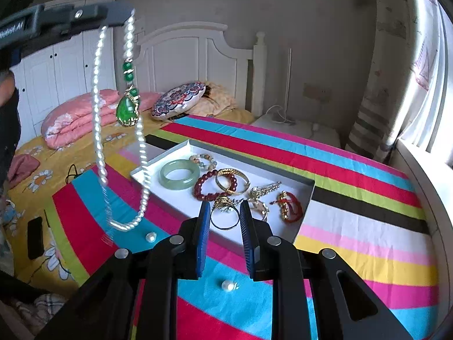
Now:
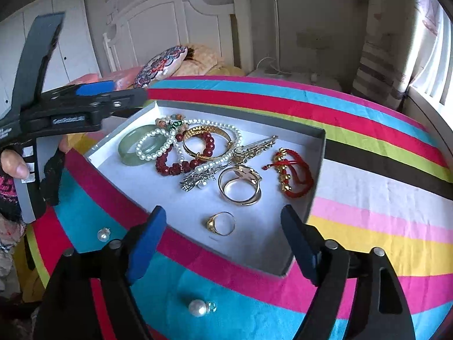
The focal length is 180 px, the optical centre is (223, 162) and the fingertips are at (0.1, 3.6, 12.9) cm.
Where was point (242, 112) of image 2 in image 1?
[256, 161]
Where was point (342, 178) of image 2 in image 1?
[324, 213]
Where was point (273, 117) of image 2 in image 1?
[278, 168]
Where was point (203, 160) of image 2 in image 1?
[230, 193]
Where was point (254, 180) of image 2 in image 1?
[264, 211]
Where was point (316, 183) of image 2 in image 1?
[304, 215]
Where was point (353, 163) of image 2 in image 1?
[333, 204]
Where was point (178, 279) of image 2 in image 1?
[213, 269]
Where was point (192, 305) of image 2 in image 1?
[224, 283]
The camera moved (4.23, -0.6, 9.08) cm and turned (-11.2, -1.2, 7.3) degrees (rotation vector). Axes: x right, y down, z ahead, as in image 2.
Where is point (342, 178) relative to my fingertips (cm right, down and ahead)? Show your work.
Match in image 1: (324, 213)
Lens distortion: too large to triangulate
Depth: about 17.2 cm
Right of the camera: about 13.6 cm
Down from the camera: about 1.8 cm
Offset = (right, down, depth) - fingertips = (13.6, 1.8, 17.2) - (0.1, 3.6, 12.9) = (13.5, -1.8, 4.3) cm
Between the fingers? no
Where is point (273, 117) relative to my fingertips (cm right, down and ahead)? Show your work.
Match in image 1: (278, 168)
Lens distortion: small
Corrected for the turn = (278, 168) rotated by (11.2, 1.2, -7.3) degrees = (281, 125)
Parallax in x = 281 - 273 = 8 px, too small to triangulate
Depth: about 21.5 cm
Right of the camera: about 6.2 cm
Down from the camera: about -5.6 cm
Offset = (right, down, depth) - fingertips = (6.2, -5.6, 21.5) - (0.1, 3.6, 12.9) = (6.1, -9.2, 8.6) cm
Between the fingers? no
